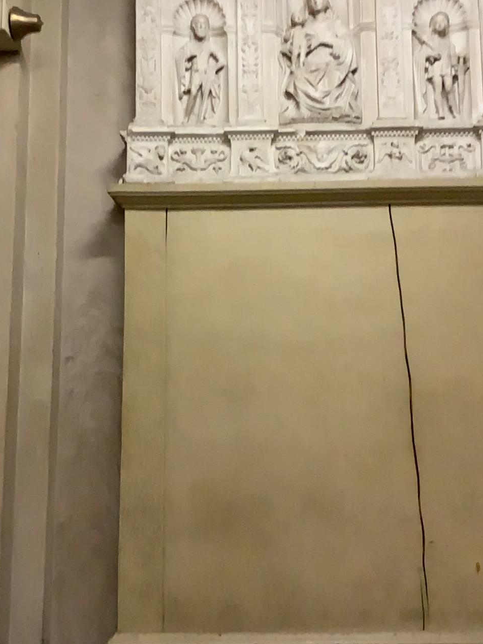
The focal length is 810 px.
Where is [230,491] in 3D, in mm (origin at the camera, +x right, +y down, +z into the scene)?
(-55, 847, 4185)

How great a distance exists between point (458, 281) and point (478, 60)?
125 cm

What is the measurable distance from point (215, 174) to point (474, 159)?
140 cm

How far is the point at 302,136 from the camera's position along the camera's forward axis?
4.36 meters

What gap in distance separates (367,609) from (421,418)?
956mm

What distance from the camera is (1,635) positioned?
13.5 feet

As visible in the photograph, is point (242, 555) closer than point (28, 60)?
Yes

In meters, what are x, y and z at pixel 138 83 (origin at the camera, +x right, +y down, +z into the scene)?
(-0.57, -1.32, 4.40)

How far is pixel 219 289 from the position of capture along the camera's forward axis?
4.28 metres

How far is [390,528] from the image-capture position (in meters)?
4.13

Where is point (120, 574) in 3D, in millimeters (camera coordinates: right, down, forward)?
(-601, 1246, 4158)

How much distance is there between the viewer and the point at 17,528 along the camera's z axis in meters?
4.24

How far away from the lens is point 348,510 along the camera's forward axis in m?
4.15

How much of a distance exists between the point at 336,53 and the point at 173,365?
194 cm

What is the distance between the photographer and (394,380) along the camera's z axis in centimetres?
420

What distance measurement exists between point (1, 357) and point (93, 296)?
608 mm

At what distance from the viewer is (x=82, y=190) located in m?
4.56

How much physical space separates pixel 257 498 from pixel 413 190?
5.88 feet

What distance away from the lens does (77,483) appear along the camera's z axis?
445 centimetres
